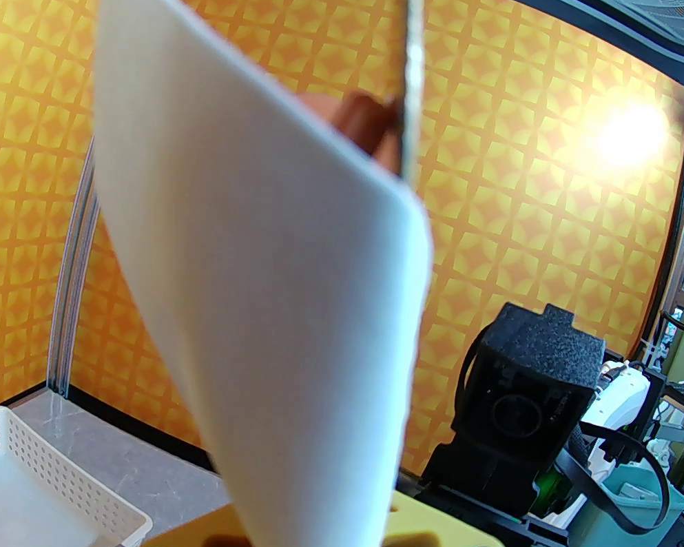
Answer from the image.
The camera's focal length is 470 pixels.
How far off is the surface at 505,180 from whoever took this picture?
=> Its depth is about 67.5 cm.
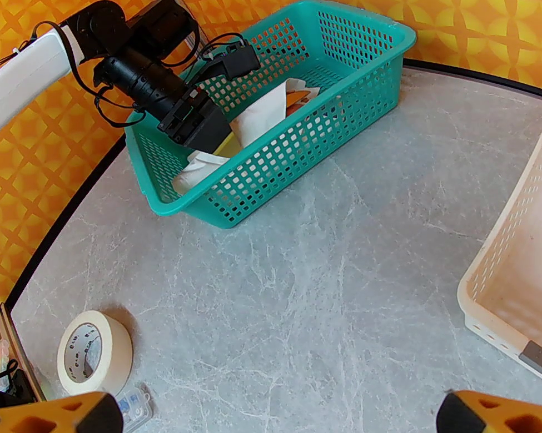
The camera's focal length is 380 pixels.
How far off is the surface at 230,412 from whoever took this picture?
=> Its depth is about 32.2 cm.
